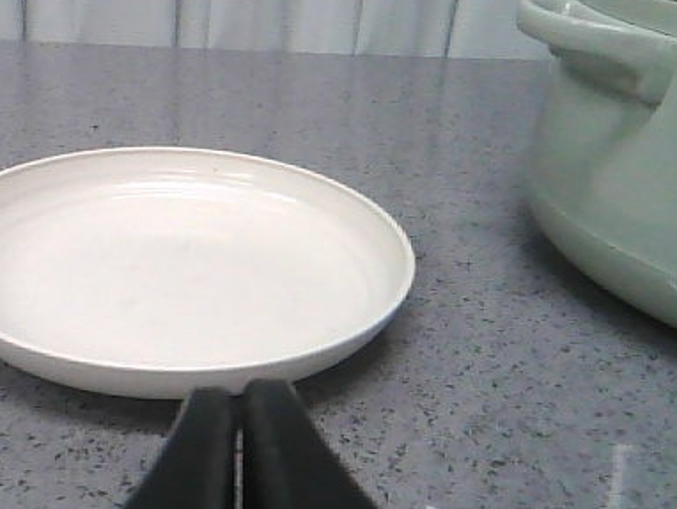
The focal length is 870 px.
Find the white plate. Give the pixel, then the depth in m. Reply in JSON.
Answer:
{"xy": [167, 261], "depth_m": 0.376}

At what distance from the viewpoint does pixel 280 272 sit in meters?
0.38

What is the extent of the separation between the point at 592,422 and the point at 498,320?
0.07m

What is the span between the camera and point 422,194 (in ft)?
1.63

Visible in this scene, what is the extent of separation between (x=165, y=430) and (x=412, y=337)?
114 mm

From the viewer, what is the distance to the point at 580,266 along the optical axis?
394 millimetres

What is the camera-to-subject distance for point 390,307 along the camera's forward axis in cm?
31.8

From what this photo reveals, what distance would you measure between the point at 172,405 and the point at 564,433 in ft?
0.44

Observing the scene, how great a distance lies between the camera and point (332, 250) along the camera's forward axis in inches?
15.40

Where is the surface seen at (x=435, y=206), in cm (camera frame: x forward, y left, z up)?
(48.1, -5.1, 2.6)

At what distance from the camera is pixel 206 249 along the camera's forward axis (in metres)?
0.39

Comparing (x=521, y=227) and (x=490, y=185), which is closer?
(x=521, y=227)

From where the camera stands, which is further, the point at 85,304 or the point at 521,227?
the point at 521,227

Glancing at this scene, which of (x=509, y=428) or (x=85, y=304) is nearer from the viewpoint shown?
(x=509, y=428)

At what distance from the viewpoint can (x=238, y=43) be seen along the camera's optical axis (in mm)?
755

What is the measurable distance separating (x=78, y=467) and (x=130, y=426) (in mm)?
25

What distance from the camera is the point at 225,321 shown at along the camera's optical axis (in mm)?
339

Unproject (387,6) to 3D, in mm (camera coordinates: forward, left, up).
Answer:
(763, -42, 215)
